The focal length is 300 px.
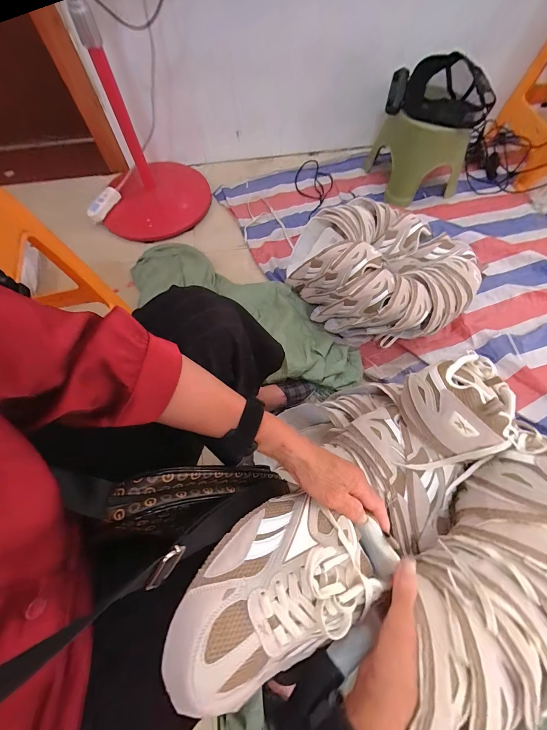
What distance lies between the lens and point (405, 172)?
1.102 metres

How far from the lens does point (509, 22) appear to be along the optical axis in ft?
3.297

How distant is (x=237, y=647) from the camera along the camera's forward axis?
23.9 cm

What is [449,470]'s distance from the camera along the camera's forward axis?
1.377 feet

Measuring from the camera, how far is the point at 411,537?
0.406 metres

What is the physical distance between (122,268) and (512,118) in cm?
158.6

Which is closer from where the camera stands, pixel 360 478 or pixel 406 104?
pixel 360 478

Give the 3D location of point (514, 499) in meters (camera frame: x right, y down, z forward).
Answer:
(0.290, 0.162, 0.354)

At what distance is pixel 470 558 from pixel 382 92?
161.2 centimetres

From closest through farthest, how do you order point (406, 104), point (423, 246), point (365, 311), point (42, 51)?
point (365, 311) < point (423, 246) < point (406, 104) < point (42, 51)

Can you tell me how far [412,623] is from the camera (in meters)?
0.268

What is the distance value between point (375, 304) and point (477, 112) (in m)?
0.683

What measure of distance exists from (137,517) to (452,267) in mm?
830

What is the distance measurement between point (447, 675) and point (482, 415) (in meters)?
0.256

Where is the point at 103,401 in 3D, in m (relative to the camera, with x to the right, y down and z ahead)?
(-0.171, 0.037, 0.304)

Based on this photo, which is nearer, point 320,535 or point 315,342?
point 320,535

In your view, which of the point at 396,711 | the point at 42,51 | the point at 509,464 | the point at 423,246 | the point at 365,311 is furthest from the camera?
the point at 42,51

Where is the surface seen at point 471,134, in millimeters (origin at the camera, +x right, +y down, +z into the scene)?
(616, -712, 951)

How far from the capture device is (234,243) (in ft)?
3.774

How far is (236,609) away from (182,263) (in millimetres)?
1087

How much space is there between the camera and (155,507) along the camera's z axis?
284 millimetres

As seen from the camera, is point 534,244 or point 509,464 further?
point 534,244

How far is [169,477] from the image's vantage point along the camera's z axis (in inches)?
11.70
